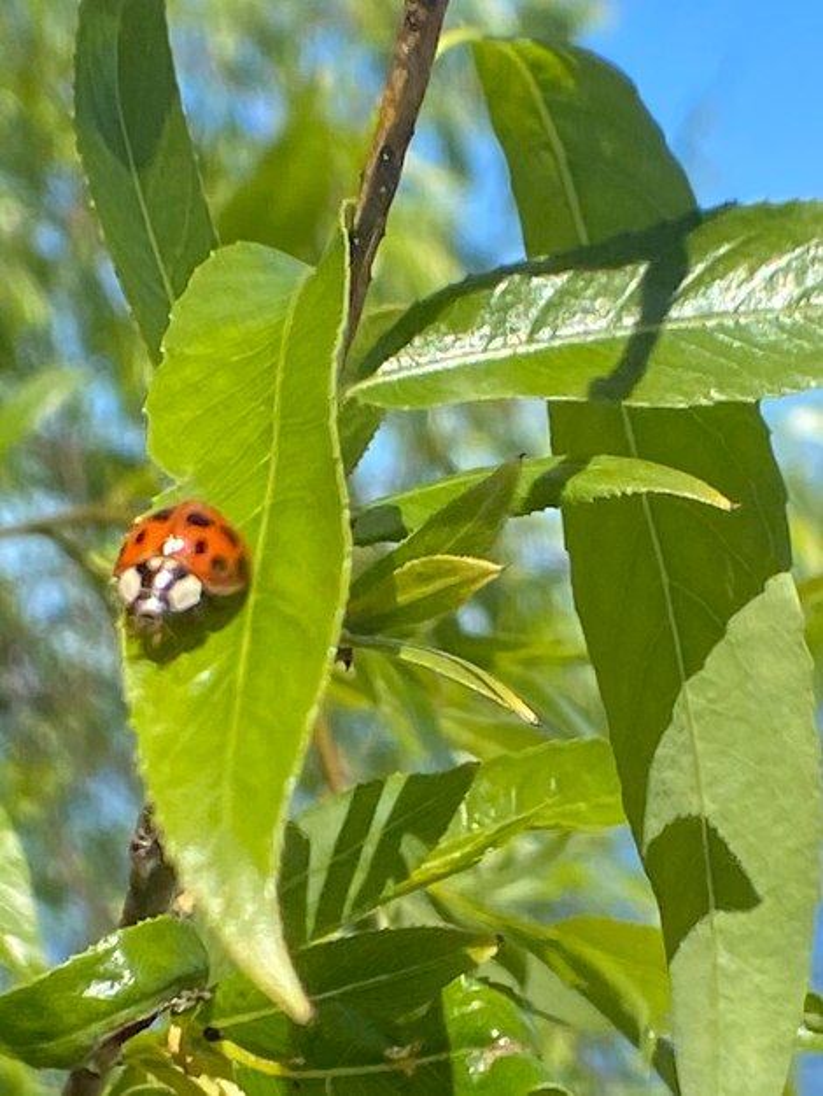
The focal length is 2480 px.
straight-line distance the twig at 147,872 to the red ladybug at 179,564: 2.1 centimeters.
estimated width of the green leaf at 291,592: 1.0 centimeters.
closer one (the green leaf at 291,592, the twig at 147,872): The green leaf.
